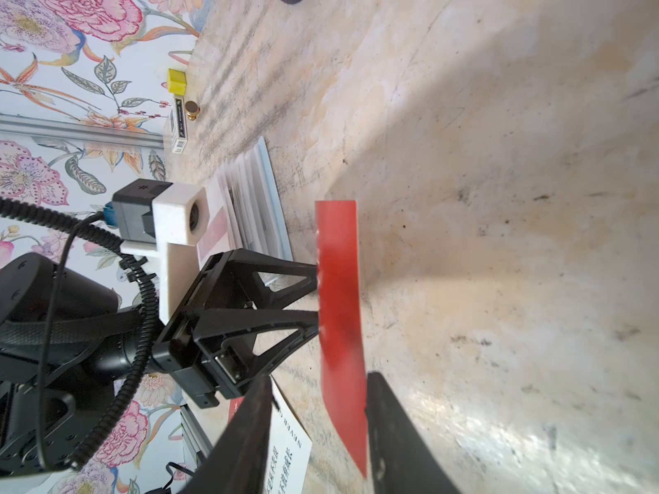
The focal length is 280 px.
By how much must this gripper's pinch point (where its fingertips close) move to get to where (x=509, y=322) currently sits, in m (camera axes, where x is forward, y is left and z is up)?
(0.037, -0.087, 0.015)

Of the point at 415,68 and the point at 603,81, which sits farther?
the point at 415,68

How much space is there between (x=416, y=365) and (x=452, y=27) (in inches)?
6.91

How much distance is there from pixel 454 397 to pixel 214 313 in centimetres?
14.8

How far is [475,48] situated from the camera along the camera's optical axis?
13.5cm

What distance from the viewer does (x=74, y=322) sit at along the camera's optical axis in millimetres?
169

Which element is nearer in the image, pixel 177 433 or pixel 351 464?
pixel 351 464

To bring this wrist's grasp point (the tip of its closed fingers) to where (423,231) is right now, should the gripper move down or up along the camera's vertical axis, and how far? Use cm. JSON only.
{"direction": "up", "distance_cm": 5.6}

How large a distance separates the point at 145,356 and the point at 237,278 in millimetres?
80

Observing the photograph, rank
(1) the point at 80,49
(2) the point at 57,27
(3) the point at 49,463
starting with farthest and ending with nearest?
(1) the point at 80,49
(2) the point at 57,27
(3) the point at 49,463

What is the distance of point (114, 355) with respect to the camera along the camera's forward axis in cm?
20.1

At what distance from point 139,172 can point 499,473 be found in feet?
3.141

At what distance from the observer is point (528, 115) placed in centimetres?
12.1

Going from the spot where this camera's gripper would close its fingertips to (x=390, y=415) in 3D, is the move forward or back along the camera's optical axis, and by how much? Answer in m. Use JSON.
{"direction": "back", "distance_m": 0.021}

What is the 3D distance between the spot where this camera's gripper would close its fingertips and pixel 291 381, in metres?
0.212

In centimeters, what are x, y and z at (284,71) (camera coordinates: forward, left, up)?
(26.5, 4.5, 16.2)

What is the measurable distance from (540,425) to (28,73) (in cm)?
84.0

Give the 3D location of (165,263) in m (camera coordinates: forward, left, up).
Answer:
(0.174, 0.106, -0.010)

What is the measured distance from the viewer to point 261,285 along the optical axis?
23.5 cm

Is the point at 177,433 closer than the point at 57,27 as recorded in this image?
No

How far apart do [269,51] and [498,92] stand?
0.802 ft

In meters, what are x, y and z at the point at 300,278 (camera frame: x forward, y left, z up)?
(0.258, 0.028, -0.027)

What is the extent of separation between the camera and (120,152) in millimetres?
754

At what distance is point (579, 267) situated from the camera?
113 mm

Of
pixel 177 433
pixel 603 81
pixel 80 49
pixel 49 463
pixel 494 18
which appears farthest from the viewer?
pixel 177 433

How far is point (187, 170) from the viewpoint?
57.6 centimetres

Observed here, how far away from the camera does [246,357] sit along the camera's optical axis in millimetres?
193
